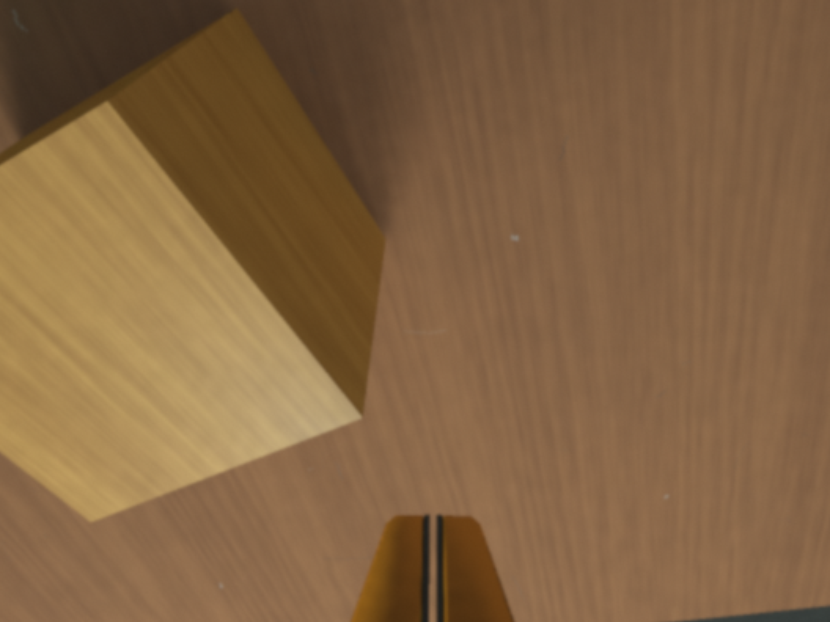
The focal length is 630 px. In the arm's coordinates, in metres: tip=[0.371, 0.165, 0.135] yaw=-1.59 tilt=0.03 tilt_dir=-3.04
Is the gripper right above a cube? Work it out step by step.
Cube: at (156, 281)
Going straight down, the gripper lands at: (433, 295)
Gap right in the picture ≈ -0.037 m
Gap up in the picture ≈ 0.040 m
Picture right, in the arm's axes = (cos(yaw), sin(yaw)) = (cos(-1.59), sin(-1.59)) = (-0.019, -1.000)
Picture up, in the arm's axes = (-sin(yaw), cos(yaw)) = (1.000, -0.019)
Move = gap right · picture right + gap up · picture up = -0.037 · (-0.019, -1.000) + 0.040 · (1.000, -0.019) = (0.041, 0.036) m
Target = tip + move = (0.371, 0.165) + (0.041, 0.036) = (0.412, 0.201) m
Length of the move = √(0.041² + 0.036²) = 0.055 m
Lined up (within 0.02 m)? 0.055 ≥ 0.02, so no
